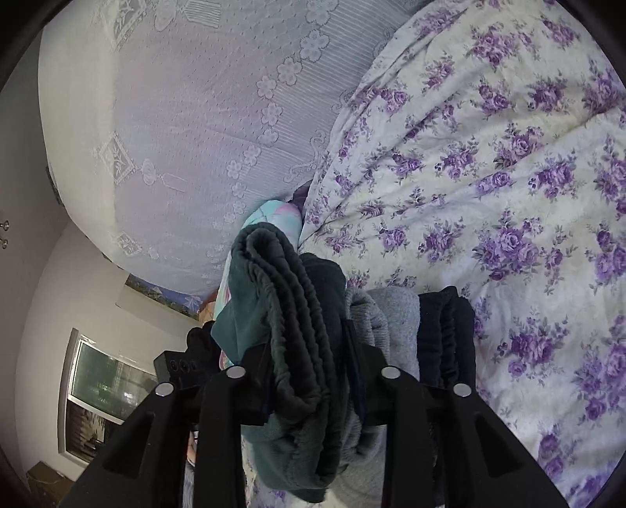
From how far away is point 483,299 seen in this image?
0.188 metres

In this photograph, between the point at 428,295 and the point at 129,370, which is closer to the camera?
the point at 428,295

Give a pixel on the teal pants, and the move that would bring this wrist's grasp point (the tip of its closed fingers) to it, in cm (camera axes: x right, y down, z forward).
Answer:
(281, 297), offset (-1.6, -2.3, -2.4)

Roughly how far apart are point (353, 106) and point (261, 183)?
0.293 meters

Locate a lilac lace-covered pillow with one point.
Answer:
(187, 117)

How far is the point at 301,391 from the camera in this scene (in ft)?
0.288

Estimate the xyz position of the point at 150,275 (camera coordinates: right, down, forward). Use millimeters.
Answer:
(-828, 45, 1003)

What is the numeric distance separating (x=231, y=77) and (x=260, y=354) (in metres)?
0.436

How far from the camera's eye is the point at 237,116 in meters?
0.379

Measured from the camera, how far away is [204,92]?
0.330m

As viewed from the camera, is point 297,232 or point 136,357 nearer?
point 297,232

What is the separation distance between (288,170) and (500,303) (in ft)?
1.560

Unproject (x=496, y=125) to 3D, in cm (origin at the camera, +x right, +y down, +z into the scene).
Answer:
(20.8, -16.1, 18.0)

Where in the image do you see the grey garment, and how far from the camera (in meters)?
[387, 316], 0.150 meters

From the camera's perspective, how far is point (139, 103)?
0.334 m

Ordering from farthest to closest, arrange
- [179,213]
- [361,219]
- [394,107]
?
[179,213], [361,219], [394,107]

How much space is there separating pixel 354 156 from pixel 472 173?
0.624 feet

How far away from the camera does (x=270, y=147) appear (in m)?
0.445

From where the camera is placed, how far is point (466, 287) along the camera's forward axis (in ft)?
0.689

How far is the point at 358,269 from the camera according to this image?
0.367 metres
